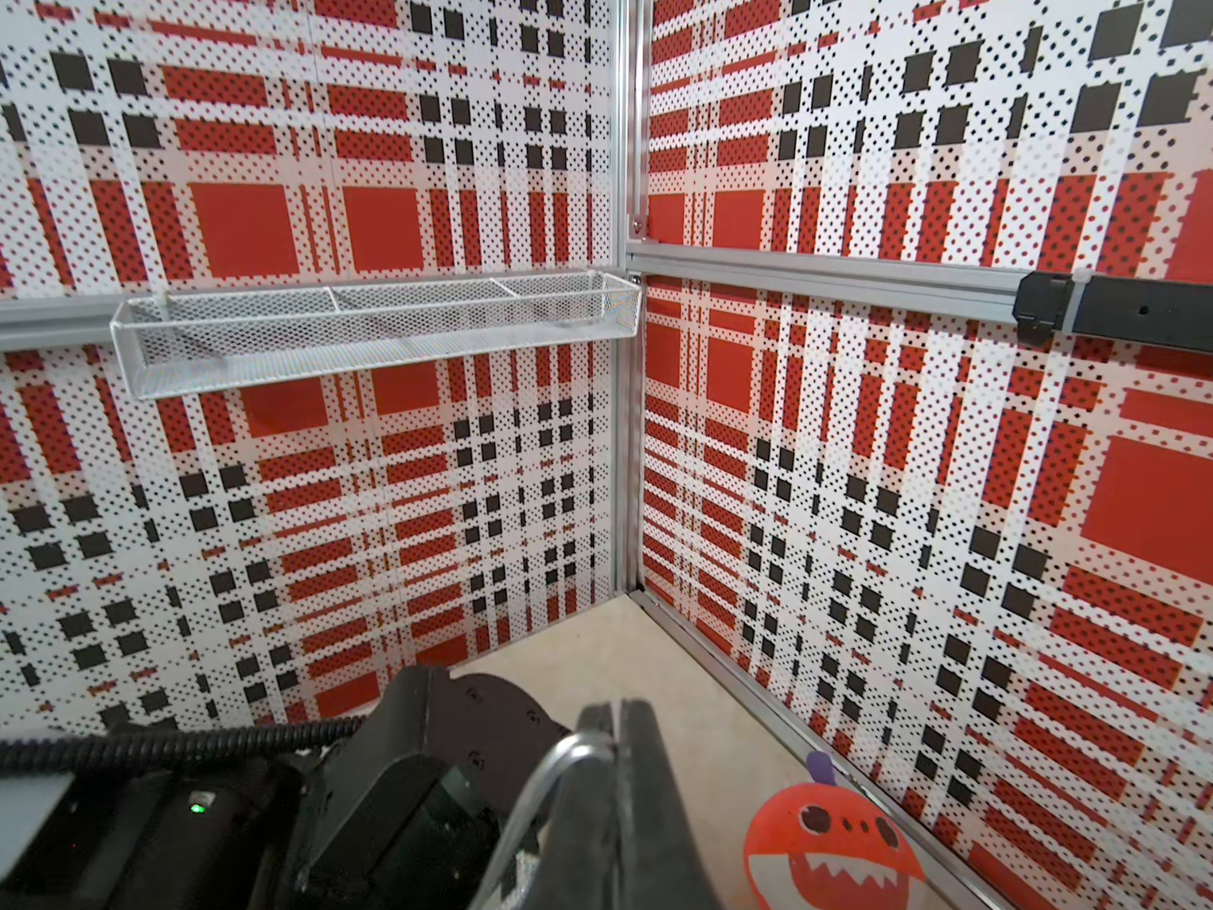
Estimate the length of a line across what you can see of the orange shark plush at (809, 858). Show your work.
Physical span ≈ 12.6 cm
Edges: (745, 858), (916, 858)
Apparent span = 916 − 745 = 171 px
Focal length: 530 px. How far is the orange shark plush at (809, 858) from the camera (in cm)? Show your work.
Depth = focal length × physical span ÷ apparent span = 530 × 12.6 ÷ 171 = 39.1 cm
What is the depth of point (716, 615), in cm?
72.4
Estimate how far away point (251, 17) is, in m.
0.433
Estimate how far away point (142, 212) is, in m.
0.432
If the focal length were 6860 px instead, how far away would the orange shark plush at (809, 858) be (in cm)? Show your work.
Depth = focal length × physical span ÷ apparent span = 6860 × 12.6 ÷ 171 = 505.5 cm
